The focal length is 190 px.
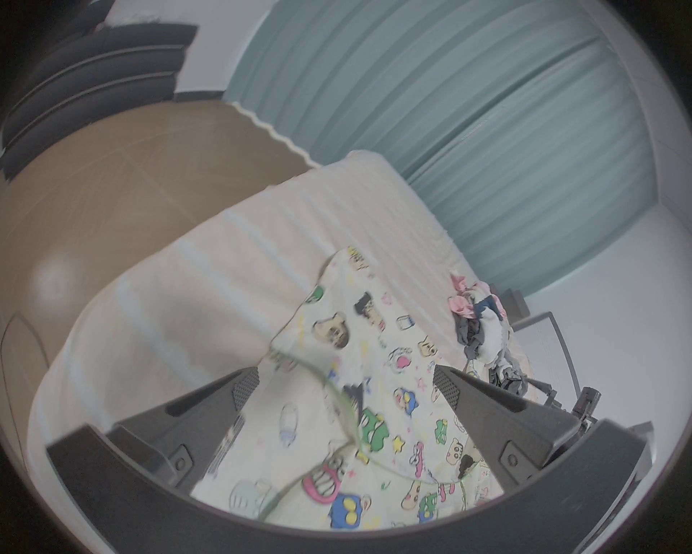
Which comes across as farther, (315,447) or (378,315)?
(378,315)

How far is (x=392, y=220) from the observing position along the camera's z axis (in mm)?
535

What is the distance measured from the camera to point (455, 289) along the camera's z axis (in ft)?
2.090

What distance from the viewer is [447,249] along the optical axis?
0.848 metres

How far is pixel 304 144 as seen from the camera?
1.242 metres

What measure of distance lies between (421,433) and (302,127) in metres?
1.708

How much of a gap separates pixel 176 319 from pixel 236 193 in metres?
0.844

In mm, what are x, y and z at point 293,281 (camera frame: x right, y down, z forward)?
(-64, 6, 223)

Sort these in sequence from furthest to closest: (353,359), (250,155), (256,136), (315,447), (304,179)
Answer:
(256,136)
(250,155)
(304,179)
(353,359)
(315,447)

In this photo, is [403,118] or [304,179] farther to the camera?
[403,118]

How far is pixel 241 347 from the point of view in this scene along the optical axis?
0.486 ft

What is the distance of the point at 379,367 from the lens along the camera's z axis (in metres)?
0.231

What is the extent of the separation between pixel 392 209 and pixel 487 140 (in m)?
1.040

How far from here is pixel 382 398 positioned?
0.653ft

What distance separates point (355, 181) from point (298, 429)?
562mm

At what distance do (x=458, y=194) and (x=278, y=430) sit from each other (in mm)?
1534

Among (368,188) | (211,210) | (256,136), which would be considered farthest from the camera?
(256,136)

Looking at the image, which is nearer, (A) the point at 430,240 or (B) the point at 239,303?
(B) the point at 239,303

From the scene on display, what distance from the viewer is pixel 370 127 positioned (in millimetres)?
1045

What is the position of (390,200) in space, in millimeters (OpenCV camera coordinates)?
(158, -268, 621)

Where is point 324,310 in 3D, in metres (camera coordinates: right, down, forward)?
(-0.026, 0.041, 0.227)

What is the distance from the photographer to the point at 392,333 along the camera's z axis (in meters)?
0.280

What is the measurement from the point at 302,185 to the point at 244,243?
0.665ft
